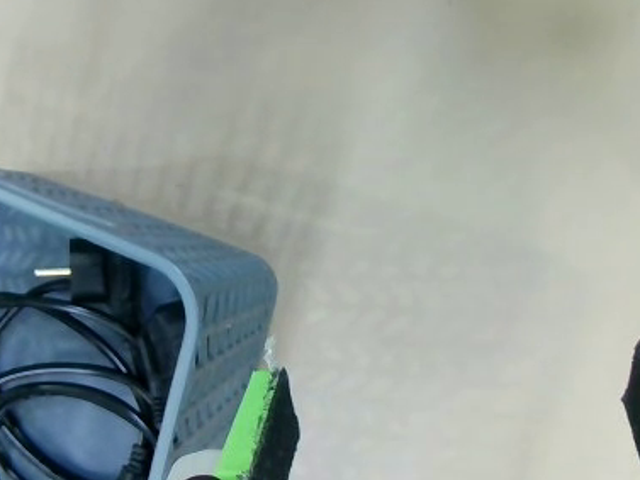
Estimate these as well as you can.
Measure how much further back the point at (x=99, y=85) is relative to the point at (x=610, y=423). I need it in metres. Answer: 0.055 metres
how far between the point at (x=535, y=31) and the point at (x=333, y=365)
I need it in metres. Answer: 0.208 metres
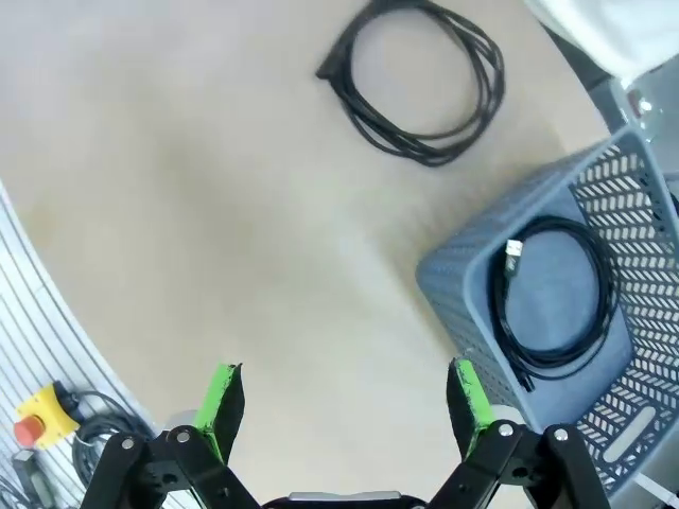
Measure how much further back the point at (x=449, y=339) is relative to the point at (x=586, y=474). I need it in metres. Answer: 0.286 metres
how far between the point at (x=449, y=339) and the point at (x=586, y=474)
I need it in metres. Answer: 0.291 metres
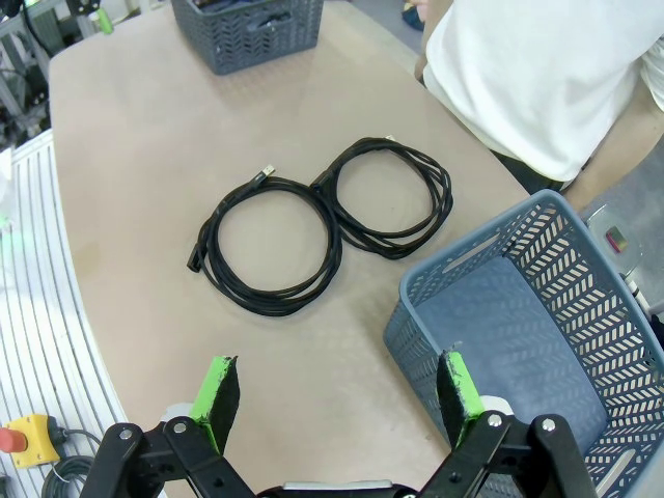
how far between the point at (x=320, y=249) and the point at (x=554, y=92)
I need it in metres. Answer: 0.394 metres
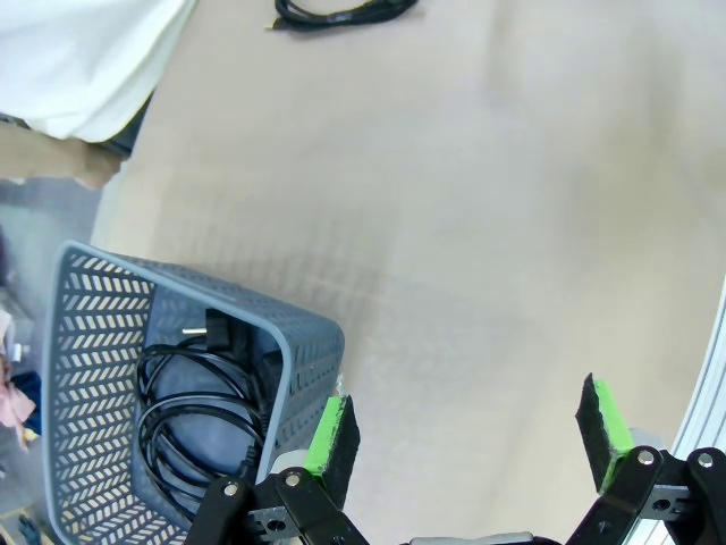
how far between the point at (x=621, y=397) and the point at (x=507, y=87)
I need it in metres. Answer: 0.270 metres
